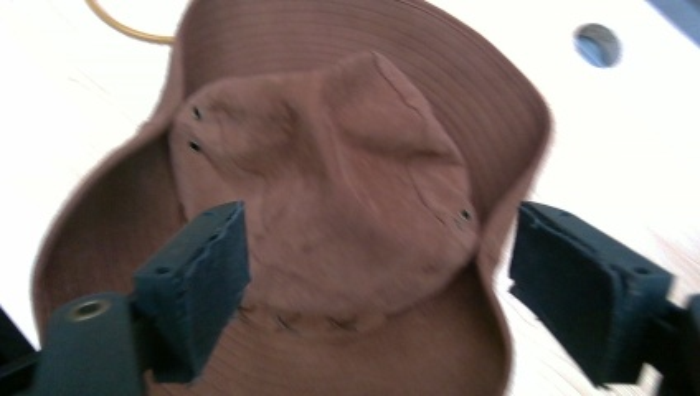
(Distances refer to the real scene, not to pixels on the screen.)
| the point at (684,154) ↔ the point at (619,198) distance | 9.0 centimeters |
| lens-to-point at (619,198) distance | 32.3 centimeters |
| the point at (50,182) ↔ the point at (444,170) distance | 29.1 centimeters |
